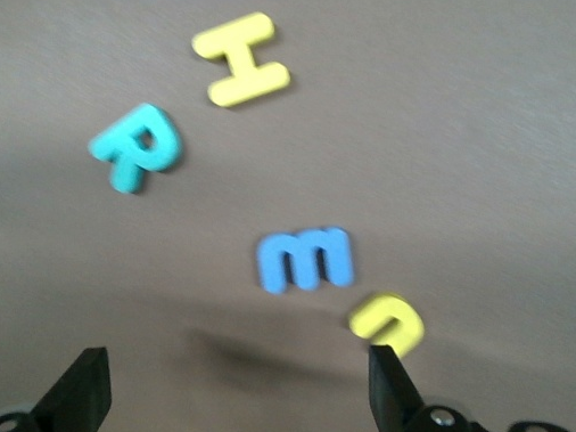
How does the arm need to move the fingertips, in the gripper frame, to reach the small yellow foam letter at (229,41)? (Unit: cm) Answer: Left 0.5 centimeters, then up 11.7 centimeters, then forward 2.3 centimeters.
Tell me whether the blue letter at (303,246) is above or below the gripper axis in the wrist view, and how far. (Unit: cm) Answer: Up 3.6 centimeters.
Quick one: lateral offset from the jaws to the blue letter at (303,246)? (Unit: cm) Answer: Right 2.5 centimeters.
find the forward offset of the blue letter at (303,246) from the fingertips along the tool axis
(Unit: cm) Answer: Approximately 1.9 centimeters.
